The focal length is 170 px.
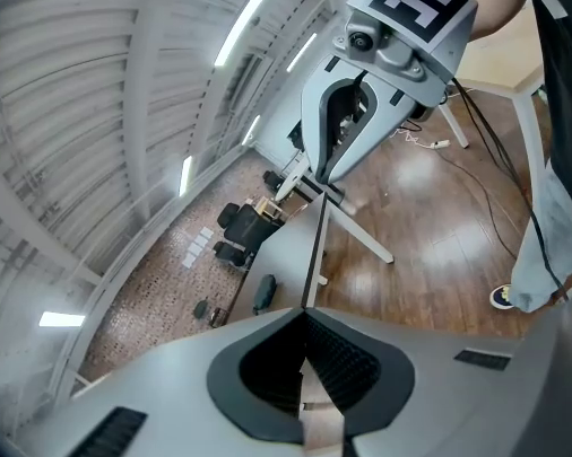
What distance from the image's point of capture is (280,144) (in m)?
4.41

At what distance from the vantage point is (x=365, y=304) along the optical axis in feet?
3.37

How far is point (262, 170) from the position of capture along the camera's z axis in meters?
4.95

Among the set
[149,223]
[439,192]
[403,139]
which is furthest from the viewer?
[149,223]

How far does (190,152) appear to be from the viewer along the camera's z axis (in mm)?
3441

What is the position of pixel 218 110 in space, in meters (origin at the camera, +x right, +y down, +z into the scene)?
(-1.540, -2.586, 3.186)

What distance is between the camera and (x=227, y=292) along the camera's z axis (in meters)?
3.74

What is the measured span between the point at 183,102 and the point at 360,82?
3.21 m

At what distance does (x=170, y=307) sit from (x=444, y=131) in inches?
193.97

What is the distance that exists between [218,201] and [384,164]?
13.989 feet

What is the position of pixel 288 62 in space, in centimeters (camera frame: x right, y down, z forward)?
(-3.3, -407.2, 312.8)

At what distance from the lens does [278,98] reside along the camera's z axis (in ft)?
12.07

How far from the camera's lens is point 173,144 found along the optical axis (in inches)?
106.87

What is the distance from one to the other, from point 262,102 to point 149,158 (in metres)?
3.07

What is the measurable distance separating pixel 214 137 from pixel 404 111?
4826 millimetres

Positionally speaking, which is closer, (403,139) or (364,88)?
(364,88)

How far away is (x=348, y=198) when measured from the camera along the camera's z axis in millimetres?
2029

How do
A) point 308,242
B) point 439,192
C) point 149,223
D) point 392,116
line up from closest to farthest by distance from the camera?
point 392,116 → point 308,242 → point 439,192 → point 149,223

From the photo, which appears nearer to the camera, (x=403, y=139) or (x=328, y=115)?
(x=328, y=115)

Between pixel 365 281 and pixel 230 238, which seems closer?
pixel 365 281

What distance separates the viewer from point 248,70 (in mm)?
2707

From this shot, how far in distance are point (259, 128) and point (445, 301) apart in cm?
501.2

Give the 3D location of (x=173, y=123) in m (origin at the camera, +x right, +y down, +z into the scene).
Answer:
(-1.892, -1.689, 2.279)
